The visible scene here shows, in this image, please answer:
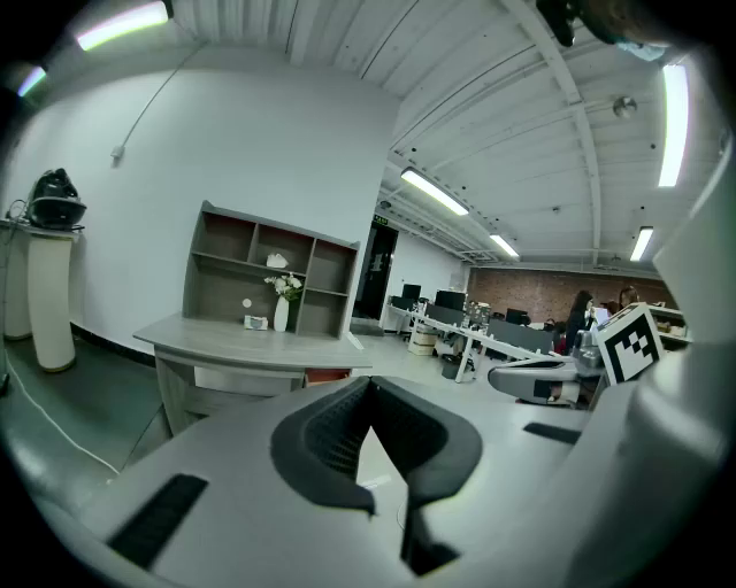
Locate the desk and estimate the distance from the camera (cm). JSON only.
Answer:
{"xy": [247, 340], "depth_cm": 66.1}

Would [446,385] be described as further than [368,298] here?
No

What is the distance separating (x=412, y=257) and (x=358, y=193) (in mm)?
3683

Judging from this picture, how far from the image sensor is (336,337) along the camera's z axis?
40.65 inches

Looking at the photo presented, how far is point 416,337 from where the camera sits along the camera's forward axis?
3.277 m

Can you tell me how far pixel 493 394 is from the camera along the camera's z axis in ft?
6.459

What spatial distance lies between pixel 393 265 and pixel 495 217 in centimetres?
251.2

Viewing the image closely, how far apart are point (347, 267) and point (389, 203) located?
239.9cm

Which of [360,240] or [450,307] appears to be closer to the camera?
[360,240]

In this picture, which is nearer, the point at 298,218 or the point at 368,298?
the point at 298,218

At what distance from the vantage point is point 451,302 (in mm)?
2724

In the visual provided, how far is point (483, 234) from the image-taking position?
11.742 ft

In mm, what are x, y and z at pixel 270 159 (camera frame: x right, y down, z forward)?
(-583, -802, 786)

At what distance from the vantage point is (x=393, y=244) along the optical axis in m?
4.265

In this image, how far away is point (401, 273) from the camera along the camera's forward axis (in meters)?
4.460

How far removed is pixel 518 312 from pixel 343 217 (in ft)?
16.238

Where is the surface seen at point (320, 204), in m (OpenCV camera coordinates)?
(-0.301, -0.546, 0.961)

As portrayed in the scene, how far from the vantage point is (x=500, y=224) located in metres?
2.937
